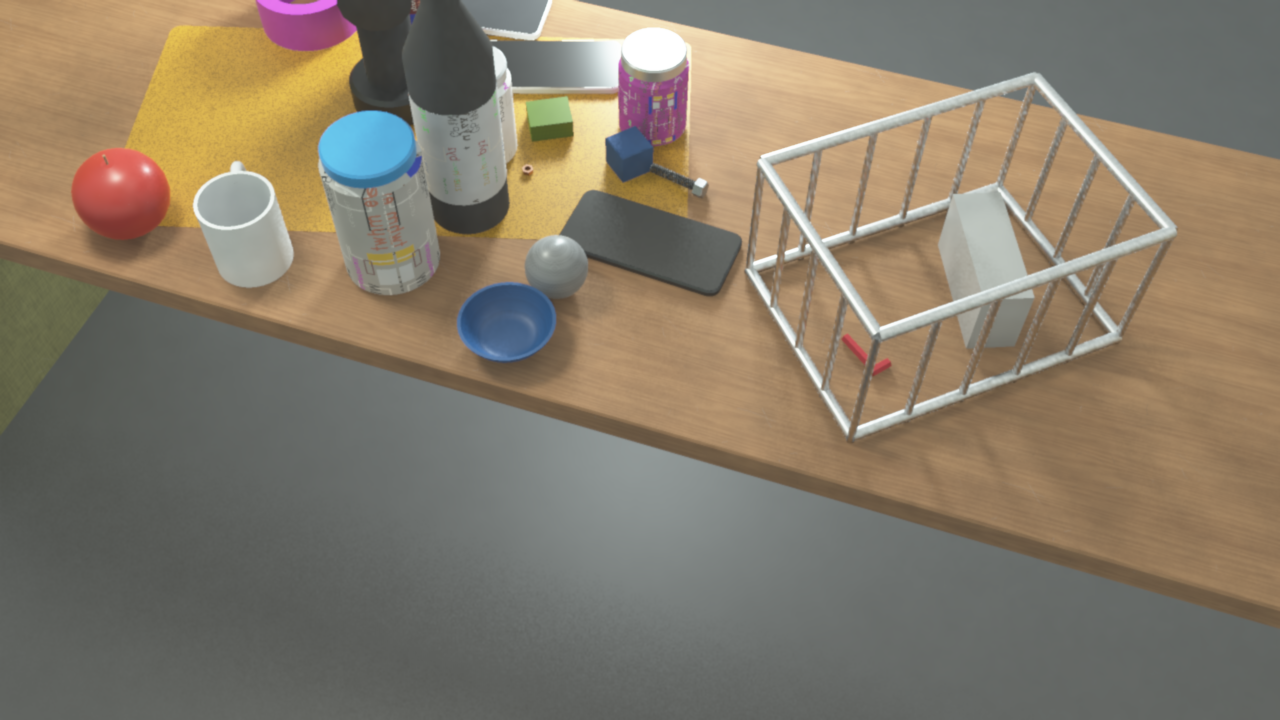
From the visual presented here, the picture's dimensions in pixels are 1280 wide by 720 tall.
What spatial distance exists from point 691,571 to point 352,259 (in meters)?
0.73

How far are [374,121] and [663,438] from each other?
35.9cm

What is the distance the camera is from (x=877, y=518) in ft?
5.62

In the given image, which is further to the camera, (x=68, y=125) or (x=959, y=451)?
(x=68, y=125)

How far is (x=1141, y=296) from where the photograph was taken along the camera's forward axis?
3.492 ft

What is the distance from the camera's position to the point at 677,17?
2.31 metres

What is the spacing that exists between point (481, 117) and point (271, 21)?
1.215ft

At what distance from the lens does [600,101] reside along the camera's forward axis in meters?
1.30

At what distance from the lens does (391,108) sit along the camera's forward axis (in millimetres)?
1245

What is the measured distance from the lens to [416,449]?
1770 millimetres

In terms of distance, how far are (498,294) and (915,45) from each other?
1.40 meters

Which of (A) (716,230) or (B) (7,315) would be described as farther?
(B) (7,315)

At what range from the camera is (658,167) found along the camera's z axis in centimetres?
122.5

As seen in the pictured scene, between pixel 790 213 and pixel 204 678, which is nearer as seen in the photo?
pixel 790 213

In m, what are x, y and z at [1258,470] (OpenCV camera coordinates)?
(0.510, 0.091, 1.045)

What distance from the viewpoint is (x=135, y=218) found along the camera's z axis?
1.14 m

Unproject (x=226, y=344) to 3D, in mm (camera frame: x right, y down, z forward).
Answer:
(-611, -23, 1873)
